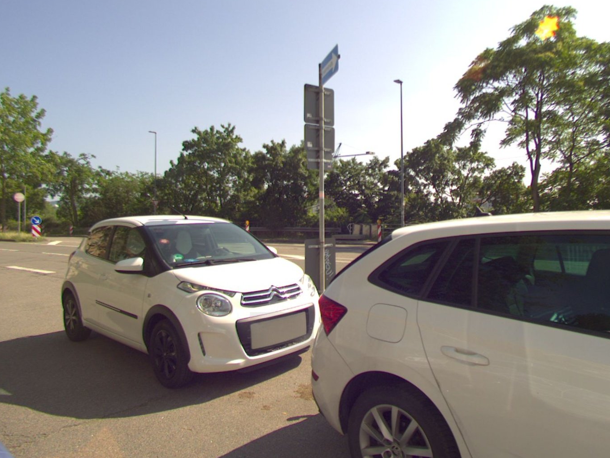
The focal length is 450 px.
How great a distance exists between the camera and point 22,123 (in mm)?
36350

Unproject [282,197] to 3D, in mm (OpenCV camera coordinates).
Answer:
(-1728, -2479, 35783)

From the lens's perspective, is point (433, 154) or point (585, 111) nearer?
point (585, 111)

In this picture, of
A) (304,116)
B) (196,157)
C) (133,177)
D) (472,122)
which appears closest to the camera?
(304,116)

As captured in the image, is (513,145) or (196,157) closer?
(513,145)

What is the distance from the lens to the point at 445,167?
30993 millimetres

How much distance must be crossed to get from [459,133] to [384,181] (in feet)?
26.0

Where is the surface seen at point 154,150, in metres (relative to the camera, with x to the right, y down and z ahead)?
(-14.91, -7.67, 45.46)

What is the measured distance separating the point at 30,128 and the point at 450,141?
32.4 m

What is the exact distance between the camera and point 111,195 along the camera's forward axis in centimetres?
5489

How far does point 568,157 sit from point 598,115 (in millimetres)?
3624

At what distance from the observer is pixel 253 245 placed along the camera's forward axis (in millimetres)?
5134

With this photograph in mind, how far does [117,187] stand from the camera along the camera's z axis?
1958 inches

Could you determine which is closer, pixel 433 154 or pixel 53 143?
pixel 433 154

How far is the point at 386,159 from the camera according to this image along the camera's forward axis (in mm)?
32983

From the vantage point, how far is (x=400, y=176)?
32746 millimetres

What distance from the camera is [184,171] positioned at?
1693 inches

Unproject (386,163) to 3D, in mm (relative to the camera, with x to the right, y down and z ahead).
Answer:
(6177, -4803, 33167)

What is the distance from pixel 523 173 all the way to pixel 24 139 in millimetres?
37381

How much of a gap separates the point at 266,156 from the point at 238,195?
27.9 ft

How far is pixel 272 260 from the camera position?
4709mm

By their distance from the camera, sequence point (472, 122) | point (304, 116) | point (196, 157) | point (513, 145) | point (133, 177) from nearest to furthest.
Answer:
point (304, 116), point (472, 122), point (513, 145), point (196, 157), point (133, 177)

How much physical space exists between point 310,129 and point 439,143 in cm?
2441
